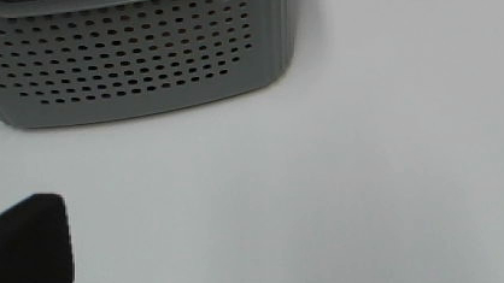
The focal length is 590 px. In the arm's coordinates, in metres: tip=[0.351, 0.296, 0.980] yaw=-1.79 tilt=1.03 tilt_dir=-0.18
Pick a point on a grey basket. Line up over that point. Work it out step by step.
Grey basket: pixel (126, 45)
Spot straight below the gripper: below the picture
Gap right in the picture: about -0.119 m
Gap up in the picture: about 0.201 m
Picture right, in the arm's axes = (cos(yaw), sin(yaw)) = (cos(-1.79), sin(-1.79)) = (-0.217, -0.976)
Picture up, in the arm's axes = (-sin(yaw), cos(yaw)) = (0.976, -0.217)
Move = gap right * picture right + gap up * picture up = -0.119 * (-0.217, -0.976) + 0.201 * (0.976, -0.217) = (0.222, 0.073) m
Target = tip + move = (0.351, 0.296) + (0.222, 0.073) = (0.573, 0.369) m
Distance to move = sqrt(0.222^2 + 0.073^2) = 0.234 m
Lined up to begin with (within 0.02 m)? 0.234 >= 0.02, so no
